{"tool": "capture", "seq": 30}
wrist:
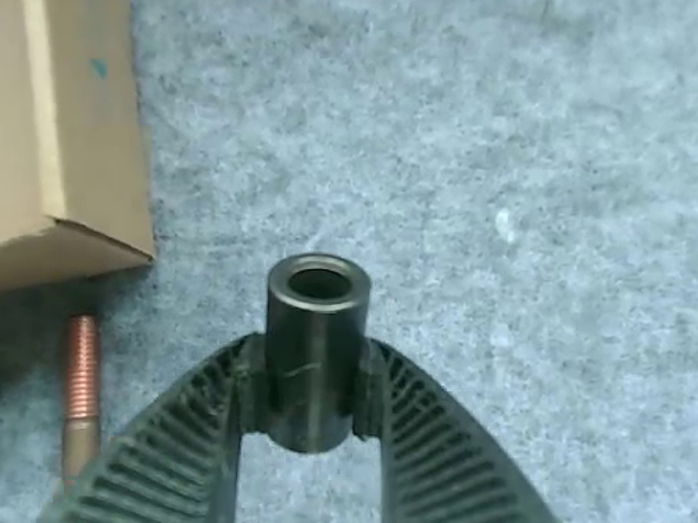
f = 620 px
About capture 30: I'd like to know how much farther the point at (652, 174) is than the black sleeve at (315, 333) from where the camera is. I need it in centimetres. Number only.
6.8
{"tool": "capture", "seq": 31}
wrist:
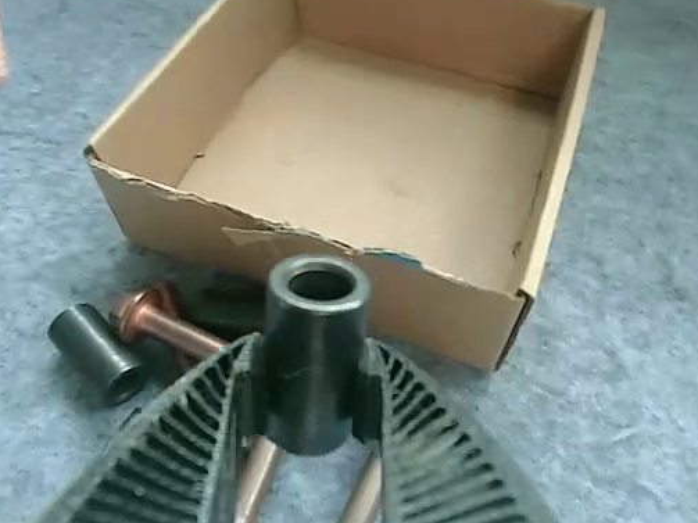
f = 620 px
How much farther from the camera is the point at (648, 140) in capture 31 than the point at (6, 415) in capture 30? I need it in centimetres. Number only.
11.0
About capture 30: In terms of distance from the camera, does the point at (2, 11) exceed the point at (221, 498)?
Yes
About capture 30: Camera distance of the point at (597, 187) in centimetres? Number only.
17.5
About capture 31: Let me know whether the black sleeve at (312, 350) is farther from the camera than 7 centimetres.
Yes
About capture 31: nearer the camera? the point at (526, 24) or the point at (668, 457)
point at (668, 457)
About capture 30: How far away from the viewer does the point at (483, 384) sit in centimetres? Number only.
17.0
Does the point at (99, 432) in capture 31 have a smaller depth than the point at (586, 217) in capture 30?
No
